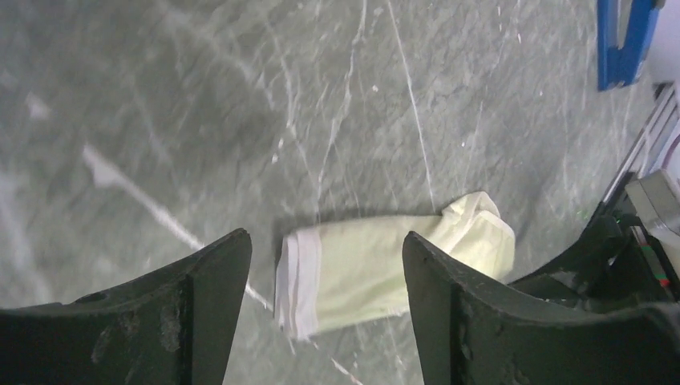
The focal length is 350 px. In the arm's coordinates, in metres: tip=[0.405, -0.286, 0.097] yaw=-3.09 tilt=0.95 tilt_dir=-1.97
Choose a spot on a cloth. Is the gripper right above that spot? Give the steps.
Cloth: pixel (341, 282)
Going straight down, the gripper lands at: (262, 213)
Error right in the image ≈ 0.051 m
Error up in the image ≈ -0.049 m
Image right, in the arm's axes = (cos(yaw), sin(yaw)) = (cos(-3.09), sin(-3.09)) = (-0.999, -0.052)
Image up, in the arm's axes = (-sin(yaw), cos(yaw)) = (0.052, -0.999)
Move = error right * image right + error up * image up = 0.051 * (-0.999, -0.052) + (-0.049) * (0.052, -0.999) = (-0.053, 0.046) m
Goal = tip + move = (0.405, -0.286) + (-0.053, 0.046) = (0.352, -0.240) m
Distance to move = sqrt((-0.053)^2 + 0.046^2) = 0.070 m
Lined up (within 0.02 m)? 0.070 >= 0.02, so no
